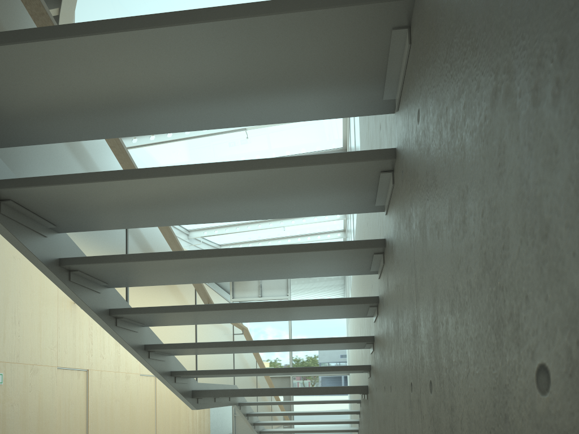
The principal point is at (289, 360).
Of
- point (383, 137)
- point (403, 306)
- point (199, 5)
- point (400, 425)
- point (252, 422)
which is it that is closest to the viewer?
point (403, 306)

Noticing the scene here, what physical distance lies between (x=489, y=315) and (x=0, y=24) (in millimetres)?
2334

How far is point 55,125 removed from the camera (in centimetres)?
165

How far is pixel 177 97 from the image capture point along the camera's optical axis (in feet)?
4.96

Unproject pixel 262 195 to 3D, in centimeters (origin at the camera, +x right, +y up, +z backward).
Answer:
(-11, 65, -190)

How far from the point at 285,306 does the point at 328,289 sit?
1363 centimetres

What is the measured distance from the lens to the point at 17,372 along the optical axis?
667cm

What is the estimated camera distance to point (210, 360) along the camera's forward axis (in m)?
4.85

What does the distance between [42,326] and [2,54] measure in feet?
21.9

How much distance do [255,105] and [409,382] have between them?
102cm

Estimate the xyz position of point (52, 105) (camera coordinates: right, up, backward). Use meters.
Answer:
(-0.76, 0.82, -1.54)

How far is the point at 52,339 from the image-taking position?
24.7 ft

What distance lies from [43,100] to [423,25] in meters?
1.16

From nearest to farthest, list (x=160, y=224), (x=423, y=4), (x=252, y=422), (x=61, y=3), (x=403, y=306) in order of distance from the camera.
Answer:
(x=423, y=4) → (x=403, y=306) → (x=160, y=224) → (x=61, y=3) → (x=252, y=422)

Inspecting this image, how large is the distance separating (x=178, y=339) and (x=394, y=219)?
2.58 meters

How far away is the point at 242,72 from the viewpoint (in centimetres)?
140

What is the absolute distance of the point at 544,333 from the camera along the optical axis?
48cm

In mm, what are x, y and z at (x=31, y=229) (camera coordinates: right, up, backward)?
(-1109, 563, -2064)

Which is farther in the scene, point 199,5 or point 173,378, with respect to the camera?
point 199,5

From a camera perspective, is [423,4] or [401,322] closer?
[423,4]

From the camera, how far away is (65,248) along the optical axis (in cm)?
232

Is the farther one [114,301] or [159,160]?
[159,160]

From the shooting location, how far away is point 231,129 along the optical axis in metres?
7.75
